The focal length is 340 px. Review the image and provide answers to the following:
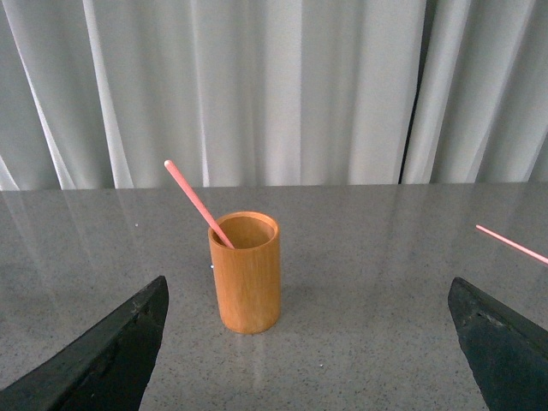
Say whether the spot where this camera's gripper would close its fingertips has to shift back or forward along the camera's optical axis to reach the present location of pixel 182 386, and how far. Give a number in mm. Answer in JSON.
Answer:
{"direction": "forward", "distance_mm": 253}

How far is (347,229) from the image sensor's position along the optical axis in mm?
615

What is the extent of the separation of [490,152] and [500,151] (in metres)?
0.026

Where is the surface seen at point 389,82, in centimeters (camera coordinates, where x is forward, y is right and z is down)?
(66.8, 22.6, -25.1)

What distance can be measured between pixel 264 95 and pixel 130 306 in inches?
25.92

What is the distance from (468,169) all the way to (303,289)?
0.536 metres

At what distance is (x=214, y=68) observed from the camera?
639mm

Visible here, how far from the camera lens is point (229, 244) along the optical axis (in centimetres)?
38.5

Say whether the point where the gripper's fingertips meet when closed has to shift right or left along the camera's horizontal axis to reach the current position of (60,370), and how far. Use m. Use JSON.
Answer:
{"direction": "left", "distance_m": 0.048}

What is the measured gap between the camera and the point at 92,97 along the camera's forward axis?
0.688 meters

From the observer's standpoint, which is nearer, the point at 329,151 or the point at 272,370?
the point at 272,370

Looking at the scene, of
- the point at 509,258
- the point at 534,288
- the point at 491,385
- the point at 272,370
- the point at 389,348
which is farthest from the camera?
the point at 509,258

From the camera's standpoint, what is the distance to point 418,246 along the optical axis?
1.874ft

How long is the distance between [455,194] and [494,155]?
164 millimetres

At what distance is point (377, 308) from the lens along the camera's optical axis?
1.473 ft

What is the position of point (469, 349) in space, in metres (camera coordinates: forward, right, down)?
(0.090, 0.052, 0.037)

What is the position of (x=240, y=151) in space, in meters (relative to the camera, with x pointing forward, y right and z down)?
(0.735, -0.074, -0.126)

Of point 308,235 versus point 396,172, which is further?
point 396,172

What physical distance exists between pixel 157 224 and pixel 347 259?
0.344 m

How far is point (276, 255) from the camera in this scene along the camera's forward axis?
378 mm

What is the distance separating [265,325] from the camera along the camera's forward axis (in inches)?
16.17

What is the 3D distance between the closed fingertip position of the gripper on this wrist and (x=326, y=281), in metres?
0.408

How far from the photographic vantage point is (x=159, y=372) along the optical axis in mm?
367

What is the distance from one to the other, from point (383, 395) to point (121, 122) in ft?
2.111

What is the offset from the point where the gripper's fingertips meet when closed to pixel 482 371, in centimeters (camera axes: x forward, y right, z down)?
(-1.5, 4.5, 1.9)

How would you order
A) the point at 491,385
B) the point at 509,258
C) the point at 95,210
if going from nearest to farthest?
the point at 491,385
the point at 509,258
the point at 95,210

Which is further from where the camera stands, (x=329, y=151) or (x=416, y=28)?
(x=329, y=151)
